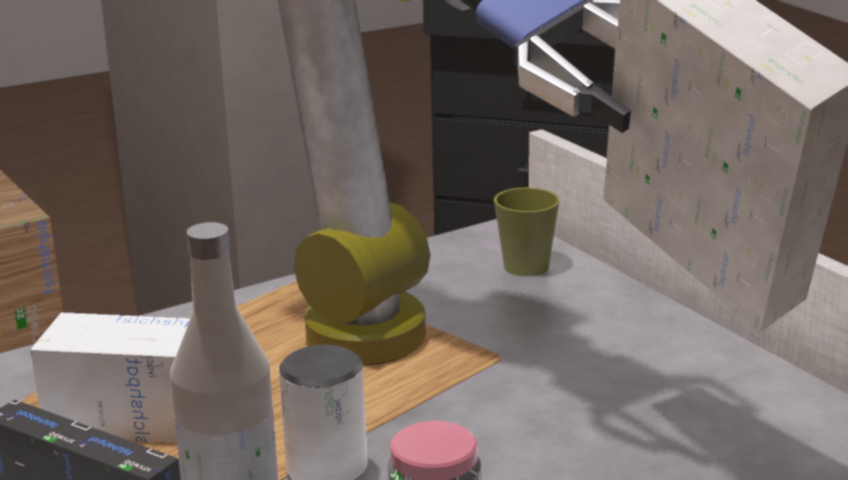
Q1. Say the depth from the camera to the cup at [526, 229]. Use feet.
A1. 5.4 feet.

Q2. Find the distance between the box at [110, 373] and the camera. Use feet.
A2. 4.4 feet.

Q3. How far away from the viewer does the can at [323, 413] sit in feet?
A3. 4.1 feet.

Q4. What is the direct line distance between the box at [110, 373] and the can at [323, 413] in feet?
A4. 0.7 feet.

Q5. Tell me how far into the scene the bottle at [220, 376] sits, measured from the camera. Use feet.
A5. 3.5 feet.

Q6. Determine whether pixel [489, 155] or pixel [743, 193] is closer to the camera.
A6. Pixel [743, 193].

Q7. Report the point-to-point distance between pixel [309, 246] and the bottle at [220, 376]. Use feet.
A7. 1.4 feet.

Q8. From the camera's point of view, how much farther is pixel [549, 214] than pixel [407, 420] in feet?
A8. 0.9 feet.

